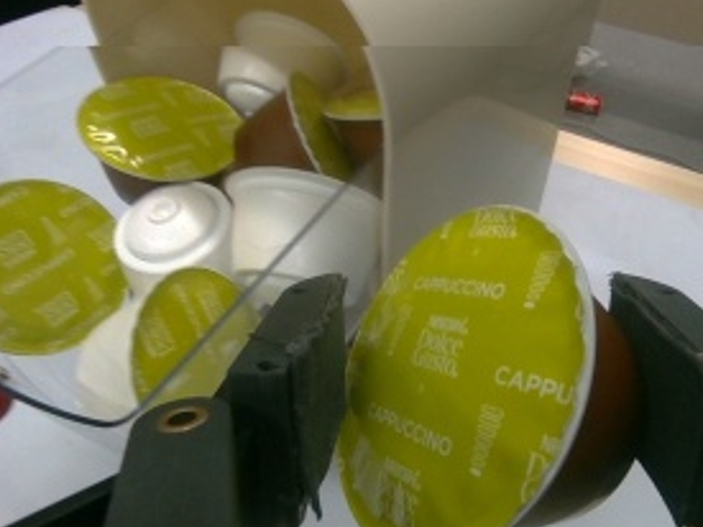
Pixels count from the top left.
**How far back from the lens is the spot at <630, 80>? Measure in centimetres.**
~185.1cm

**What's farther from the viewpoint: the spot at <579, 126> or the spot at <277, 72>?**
the spot at <579, 126>

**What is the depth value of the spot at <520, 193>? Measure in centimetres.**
~27.2cm

